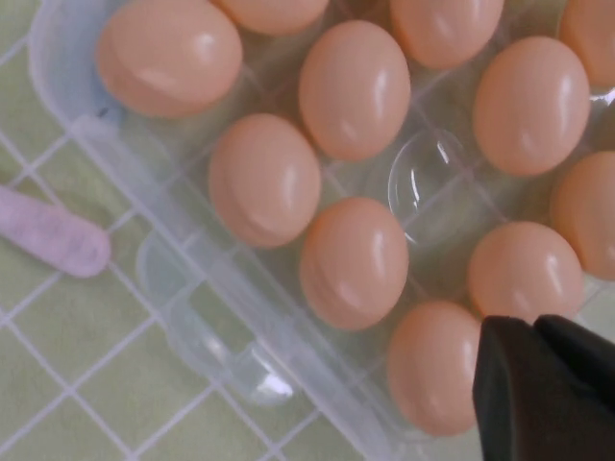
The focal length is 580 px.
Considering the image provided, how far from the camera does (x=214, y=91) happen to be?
21.9 cm

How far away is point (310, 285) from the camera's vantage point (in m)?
0.24

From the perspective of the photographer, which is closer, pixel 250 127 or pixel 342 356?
pixel 250 127

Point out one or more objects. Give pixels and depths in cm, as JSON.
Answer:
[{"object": "pale utensil", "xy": [52, 236], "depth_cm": 25.4}]

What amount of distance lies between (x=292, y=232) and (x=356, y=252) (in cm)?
2.6

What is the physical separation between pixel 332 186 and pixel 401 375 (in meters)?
0.09

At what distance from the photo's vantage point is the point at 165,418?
0.27 m

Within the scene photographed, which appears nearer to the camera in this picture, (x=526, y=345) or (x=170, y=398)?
(x=526, y=345)

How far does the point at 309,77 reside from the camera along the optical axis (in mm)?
225

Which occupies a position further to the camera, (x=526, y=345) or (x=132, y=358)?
(x=132, y=358)

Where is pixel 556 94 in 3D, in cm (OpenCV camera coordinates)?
(9.4, -5.4, 22.4)

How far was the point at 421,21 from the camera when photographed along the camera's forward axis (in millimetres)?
226

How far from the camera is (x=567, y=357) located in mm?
96

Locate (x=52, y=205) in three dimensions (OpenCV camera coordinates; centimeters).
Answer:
(-11.1, -1.4, 25.5)

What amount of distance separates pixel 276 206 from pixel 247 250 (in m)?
0.05

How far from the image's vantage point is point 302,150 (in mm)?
227

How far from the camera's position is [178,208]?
0.26 m

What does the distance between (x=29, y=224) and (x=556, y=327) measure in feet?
0.73
